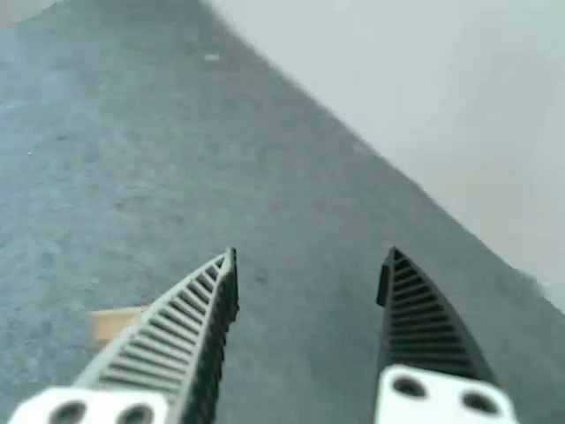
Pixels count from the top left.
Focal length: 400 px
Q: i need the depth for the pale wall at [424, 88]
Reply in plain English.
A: Maybe 39.2 cm.
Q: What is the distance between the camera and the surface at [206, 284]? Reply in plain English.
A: Approximately 11.5 cm.
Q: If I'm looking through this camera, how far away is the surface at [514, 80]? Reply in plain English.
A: Roughly 34.0 cm from the viewpoint.
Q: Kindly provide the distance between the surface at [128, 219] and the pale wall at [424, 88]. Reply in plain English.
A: Just about 30.2 cm.
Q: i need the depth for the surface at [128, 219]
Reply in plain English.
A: Approximately 33.6 cm.
